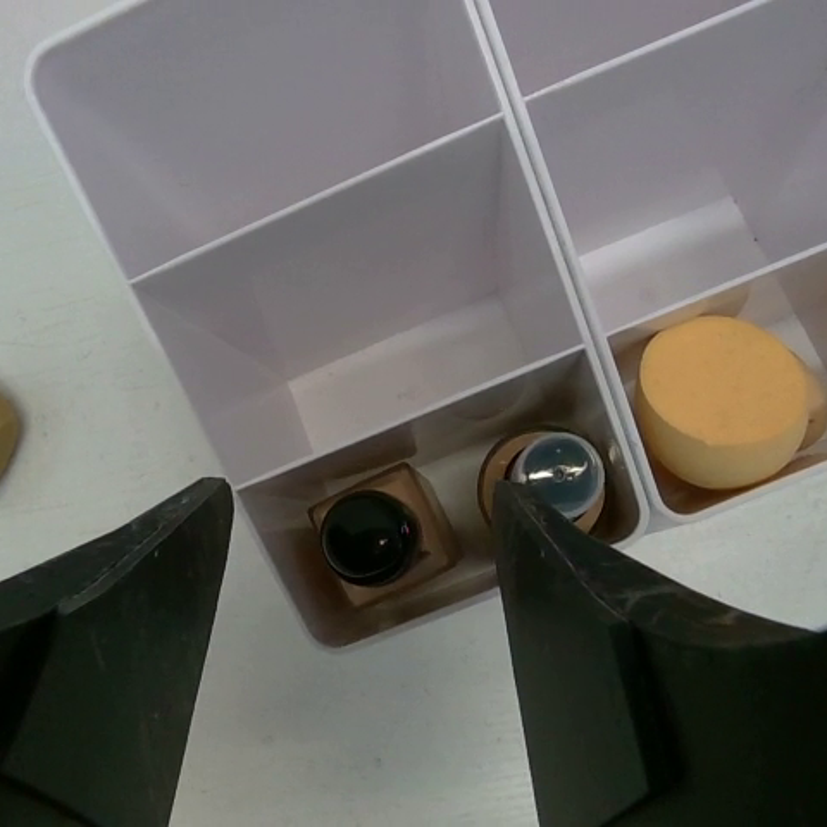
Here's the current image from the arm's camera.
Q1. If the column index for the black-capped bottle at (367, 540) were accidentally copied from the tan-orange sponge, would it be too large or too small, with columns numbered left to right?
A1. too large

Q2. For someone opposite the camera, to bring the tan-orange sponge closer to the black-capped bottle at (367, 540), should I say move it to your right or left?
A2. right

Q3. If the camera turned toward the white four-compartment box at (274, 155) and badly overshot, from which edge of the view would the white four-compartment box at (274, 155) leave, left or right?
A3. right

